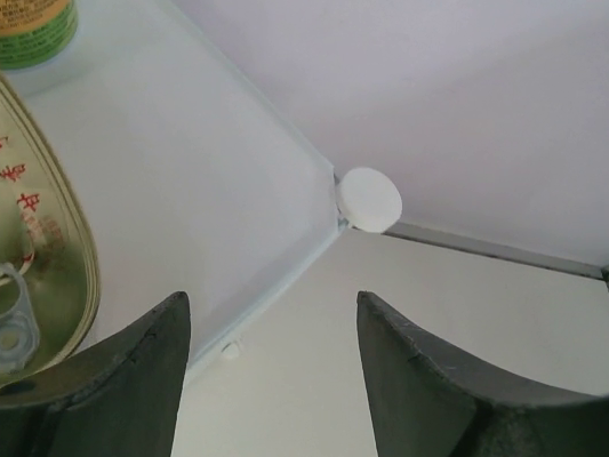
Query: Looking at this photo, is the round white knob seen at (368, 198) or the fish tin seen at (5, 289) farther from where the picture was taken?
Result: the round white knob
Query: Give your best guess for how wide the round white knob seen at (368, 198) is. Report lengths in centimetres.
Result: 4 centimetres
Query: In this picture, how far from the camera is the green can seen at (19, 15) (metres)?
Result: 0.18 metres
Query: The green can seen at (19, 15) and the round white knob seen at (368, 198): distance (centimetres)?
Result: 18 centimetres
